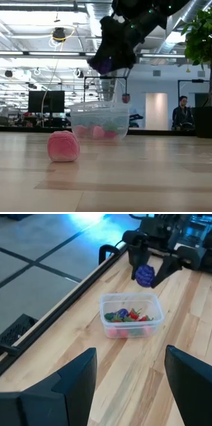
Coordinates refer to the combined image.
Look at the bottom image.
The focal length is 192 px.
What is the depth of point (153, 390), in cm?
47.1
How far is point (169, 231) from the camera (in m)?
0.389
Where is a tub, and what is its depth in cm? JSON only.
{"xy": [131, 314], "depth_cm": 59.8}
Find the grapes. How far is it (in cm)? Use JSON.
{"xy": [144, 274], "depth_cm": 44.0}
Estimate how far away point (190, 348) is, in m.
0.563
